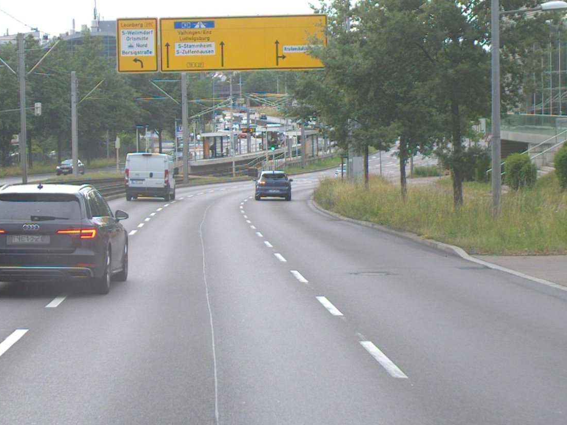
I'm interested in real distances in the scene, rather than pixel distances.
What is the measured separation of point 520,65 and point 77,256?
24.6 m

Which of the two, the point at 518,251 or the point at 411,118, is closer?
the point at 518,251

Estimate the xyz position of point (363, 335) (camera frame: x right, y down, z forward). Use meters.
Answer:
(0.76, 1.16, 16.78)

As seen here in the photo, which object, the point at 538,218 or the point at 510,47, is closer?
the point at 538,218

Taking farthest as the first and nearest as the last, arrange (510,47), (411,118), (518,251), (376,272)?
(411,118) → (510,47) → (518,251) → (376,272)

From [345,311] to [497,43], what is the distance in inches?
923

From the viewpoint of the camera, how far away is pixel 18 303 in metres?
20.8

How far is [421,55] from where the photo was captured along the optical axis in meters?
44.5

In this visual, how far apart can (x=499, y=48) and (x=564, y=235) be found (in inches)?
446

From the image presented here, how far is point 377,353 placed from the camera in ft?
49.6

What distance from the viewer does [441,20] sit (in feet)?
137

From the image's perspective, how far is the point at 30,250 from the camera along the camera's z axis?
20909 mm

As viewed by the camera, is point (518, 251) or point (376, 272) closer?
point (376, 272)

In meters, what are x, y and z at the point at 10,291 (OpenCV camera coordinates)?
(-3.53, 1.02, 22.65)

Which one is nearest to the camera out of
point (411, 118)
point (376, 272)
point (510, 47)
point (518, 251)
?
point (376, 272)

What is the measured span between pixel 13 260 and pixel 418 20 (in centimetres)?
2207

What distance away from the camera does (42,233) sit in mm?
20915

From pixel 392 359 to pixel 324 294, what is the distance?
795 centimetres

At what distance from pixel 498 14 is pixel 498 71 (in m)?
1.43

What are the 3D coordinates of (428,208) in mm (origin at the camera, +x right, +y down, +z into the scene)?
(3781, -95, 46186)

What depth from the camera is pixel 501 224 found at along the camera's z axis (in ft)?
120

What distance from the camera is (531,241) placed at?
32754mm

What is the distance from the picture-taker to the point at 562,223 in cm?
3341
